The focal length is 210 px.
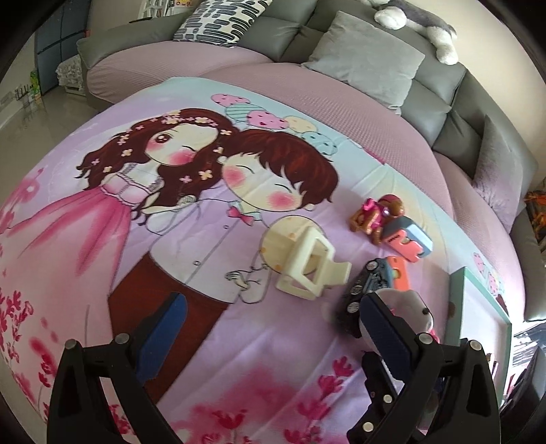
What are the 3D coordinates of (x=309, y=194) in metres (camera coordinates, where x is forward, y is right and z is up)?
(0.226, 0.042, 0.045)

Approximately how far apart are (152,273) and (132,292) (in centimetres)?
2.3

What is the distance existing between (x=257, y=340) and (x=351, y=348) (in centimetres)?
8.4

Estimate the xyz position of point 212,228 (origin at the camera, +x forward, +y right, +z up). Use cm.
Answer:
(18.0, -5.3, 0.6)

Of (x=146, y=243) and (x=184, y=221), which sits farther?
(x=184, y=221)

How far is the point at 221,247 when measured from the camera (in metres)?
0.17

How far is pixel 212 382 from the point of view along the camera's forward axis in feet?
0.39

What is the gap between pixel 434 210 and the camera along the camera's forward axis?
30.6 cm

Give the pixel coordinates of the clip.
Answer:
(312,265)

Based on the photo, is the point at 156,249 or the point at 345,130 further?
the point at 345,130

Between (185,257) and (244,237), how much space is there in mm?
55

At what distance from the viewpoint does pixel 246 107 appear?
0.965ft

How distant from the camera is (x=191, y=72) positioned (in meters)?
0.43

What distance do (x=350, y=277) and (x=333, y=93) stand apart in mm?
524

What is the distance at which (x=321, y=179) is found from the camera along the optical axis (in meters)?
0.24

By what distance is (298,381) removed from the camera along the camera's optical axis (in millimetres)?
132

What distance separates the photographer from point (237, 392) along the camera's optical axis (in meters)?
0.12

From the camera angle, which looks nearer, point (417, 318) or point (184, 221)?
point (417, 318)
